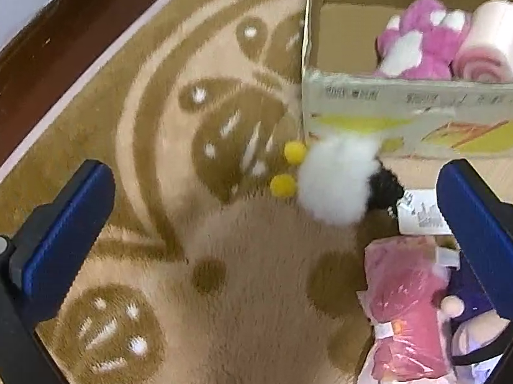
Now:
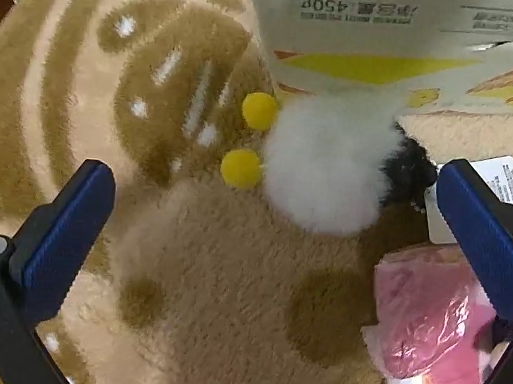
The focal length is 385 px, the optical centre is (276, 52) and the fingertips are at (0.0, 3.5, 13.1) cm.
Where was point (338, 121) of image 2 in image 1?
[342, 158]
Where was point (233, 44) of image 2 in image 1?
[275, 111]
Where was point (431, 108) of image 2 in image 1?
[402, 153]
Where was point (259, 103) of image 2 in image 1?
[294, 148]
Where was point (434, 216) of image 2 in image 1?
[403, 217]
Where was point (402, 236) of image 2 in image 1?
[382, 230]
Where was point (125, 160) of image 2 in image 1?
[199, 184]
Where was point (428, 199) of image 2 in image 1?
[399, 207]
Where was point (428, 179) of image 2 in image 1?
[398, 194]
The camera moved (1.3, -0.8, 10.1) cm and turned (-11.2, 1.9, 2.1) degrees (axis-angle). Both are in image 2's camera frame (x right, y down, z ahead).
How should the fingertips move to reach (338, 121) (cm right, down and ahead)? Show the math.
Same point in image 1: (342, 158)
Lens distortion: too large to triangulate
Depth ≈ 12.5 cm
Right of the camera = (x - centre x) · depth / focal length = (338 - 276) · 12.5 / 385 = 2.0 cm
Down from the camera = (y - centre y) · depth / focal length = (121 - 52) · 12.5 / 385 = 2.2 cm
Offset = (right, down, depth) - fingertips = (2.0, 2.2, 12.5) - (0.0, 3.5, 13.1) = (2.0, -1.3, -0.6) cm
Between the fingers? maybe
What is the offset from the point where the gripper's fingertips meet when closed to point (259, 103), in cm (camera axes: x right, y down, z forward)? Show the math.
Same point in image 1: (294, 148)
Lens distortion: too large to triangulate
Depth ≈ 15.9 cm
Right of the camera = (x - centre x) · depth / focal length = (259 - 276) · 15.9 / 385 = -0.7 cm
Down from the camera = (y - centre y) · depth / focal length = (103 - 52) · 15.9 / 385 = 2.1 cm
Offset = (right, down, depth) - fingertips = (-0.7, 2.1, 15.9) - (0.0, 3.5, 13.1) = (-0.7, -1.4, 2.8) cm
Between the fingers? no
